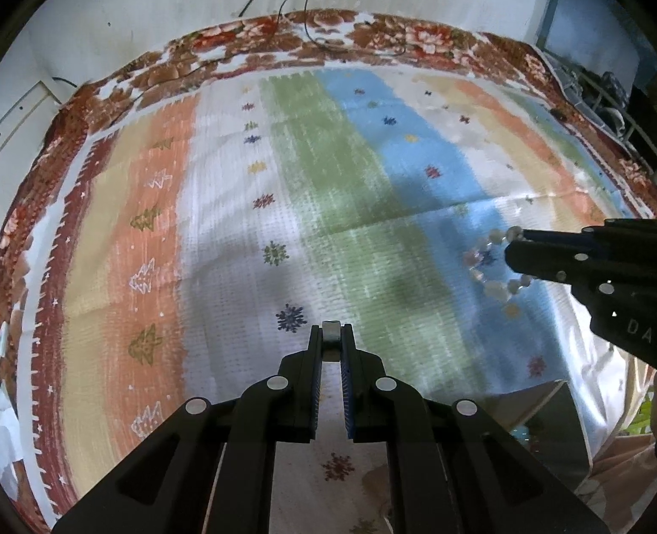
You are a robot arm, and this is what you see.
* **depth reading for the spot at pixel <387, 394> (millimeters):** 72
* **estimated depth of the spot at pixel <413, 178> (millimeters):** 268
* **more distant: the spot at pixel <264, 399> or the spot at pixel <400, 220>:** spot at pixel <400, 220>
